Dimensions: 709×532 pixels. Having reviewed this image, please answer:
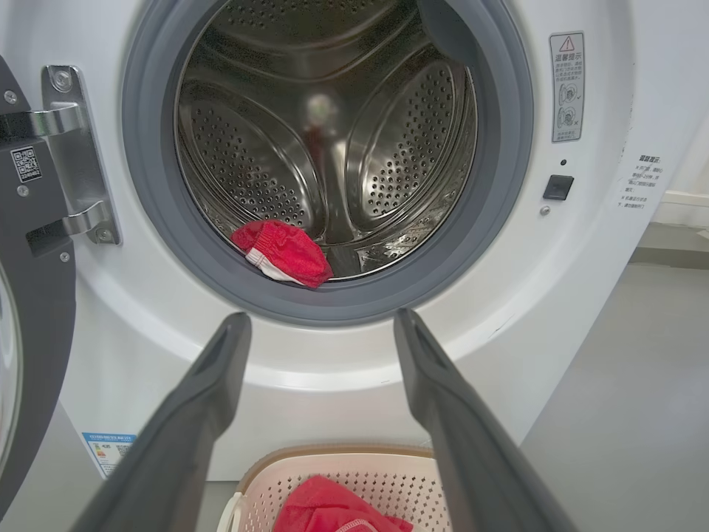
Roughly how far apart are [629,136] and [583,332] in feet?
0.66

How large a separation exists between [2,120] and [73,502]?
0.49m

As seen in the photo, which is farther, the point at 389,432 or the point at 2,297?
the point at 389,432

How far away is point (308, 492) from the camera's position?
441 mm

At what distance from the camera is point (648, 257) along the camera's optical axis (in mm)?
1436

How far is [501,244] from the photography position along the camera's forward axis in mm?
361

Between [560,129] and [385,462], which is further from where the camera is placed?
[385,462]

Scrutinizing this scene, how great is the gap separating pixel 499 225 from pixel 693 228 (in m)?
1.61

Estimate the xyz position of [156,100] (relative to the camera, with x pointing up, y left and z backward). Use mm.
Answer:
(124, 149, -266)

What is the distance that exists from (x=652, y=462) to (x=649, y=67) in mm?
746

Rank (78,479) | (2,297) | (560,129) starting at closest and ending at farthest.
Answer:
(2,297), (560,129), (78,479)

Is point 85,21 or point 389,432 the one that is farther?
point 389,432

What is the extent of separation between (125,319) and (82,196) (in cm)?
12.3

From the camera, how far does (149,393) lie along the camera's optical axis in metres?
0.38

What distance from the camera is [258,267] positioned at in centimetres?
39.5

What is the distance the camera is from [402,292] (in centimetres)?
39.1

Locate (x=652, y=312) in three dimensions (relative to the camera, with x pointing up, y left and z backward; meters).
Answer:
(-0.149, -0.943, -1.165)

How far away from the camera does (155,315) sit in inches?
13.91

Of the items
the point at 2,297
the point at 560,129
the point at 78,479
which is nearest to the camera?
the point at 2,297

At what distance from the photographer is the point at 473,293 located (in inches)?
15.16

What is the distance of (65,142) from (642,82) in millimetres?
430

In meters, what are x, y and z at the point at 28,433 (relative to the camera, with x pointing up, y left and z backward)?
(-0.120, 0.234, -0.233)

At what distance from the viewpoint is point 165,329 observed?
36.0 cm
